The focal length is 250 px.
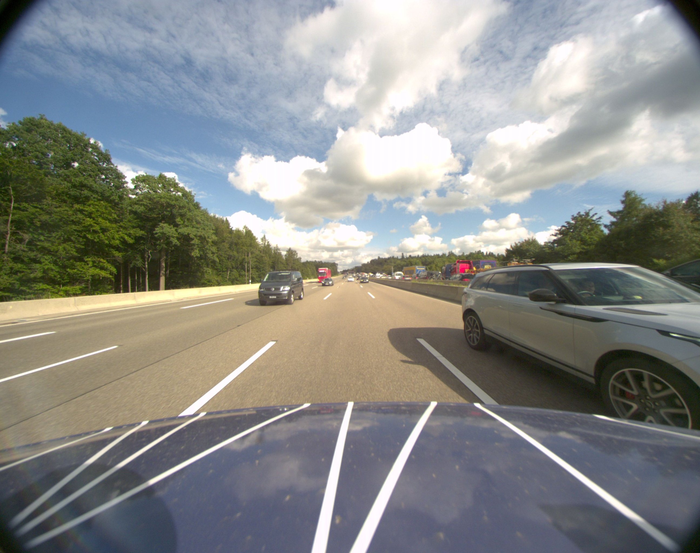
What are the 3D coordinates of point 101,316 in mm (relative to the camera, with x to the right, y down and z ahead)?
(-12584, 1872, 12404)

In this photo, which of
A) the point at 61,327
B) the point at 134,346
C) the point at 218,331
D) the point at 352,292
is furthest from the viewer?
the point at 352,292

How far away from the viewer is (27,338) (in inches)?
309

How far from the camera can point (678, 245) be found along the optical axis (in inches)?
1092

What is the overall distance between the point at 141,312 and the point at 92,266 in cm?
3533

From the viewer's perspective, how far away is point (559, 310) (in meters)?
3.81

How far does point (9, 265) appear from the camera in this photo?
26.7 meters

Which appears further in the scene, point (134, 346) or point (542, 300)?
point (134, 346)

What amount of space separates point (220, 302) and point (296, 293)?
6878 millimetres

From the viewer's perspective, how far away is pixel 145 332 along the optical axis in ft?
26.5

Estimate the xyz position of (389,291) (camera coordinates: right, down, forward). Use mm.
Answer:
(3775, 1242, 24396)

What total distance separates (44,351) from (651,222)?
51.2 metres

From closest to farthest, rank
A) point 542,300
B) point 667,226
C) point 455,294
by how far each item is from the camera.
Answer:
1. point 542,300
2. point 455,294
3. point 667,226

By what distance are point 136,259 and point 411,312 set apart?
185 feet

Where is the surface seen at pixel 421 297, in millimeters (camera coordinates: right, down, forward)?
(5093, 1300, 17769)

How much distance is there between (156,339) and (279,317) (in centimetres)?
422

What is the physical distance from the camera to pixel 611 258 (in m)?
32.3

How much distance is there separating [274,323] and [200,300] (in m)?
14.8

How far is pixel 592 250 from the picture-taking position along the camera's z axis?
1410 inches

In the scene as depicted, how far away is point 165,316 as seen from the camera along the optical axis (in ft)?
38.0

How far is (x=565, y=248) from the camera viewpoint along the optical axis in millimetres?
39675
